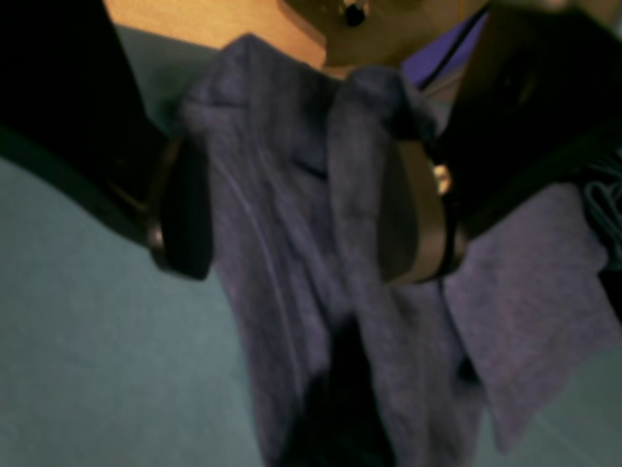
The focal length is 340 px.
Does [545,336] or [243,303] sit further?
[545,336]

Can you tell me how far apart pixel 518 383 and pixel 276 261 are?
0.145 meters

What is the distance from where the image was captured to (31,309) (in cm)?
10.0

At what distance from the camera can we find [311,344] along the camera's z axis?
0.142 m

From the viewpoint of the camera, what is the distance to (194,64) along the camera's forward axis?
0.452 feet

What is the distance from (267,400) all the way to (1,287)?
0.094 metres

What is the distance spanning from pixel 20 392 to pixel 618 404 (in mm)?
424

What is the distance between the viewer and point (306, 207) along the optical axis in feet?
0.446

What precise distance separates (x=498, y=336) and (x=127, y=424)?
17.0 centimetres

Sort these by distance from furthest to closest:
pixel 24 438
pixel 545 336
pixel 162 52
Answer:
pixel 545 336, pixel 162 52, pixel 24 438

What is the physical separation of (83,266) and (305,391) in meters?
0.093

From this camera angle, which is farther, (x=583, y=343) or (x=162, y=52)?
(x=583, y=343)

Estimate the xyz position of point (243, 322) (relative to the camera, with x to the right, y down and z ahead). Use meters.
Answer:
(-0.025, 0.034, 0.130)

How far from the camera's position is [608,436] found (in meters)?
0.294

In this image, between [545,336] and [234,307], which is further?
[545,336]

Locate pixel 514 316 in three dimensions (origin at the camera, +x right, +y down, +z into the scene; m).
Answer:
(0.107, 0.044, 0.190)

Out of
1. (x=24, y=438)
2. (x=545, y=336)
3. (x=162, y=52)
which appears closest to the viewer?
(x=24, y=438)

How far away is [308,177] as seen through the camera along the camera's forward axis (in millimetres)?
140

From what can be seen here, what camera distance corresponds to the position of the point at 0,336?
0.096 metres

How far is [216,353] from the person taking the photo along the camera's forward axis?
5.01 inches

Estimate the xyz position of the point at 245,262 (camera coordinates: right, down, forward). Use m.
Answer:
(-0.025, 0.011, 0.129)

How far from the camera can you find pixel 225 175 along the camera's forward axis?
0.124 metres

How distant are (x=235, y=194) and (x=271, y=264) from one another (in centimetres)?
3.1
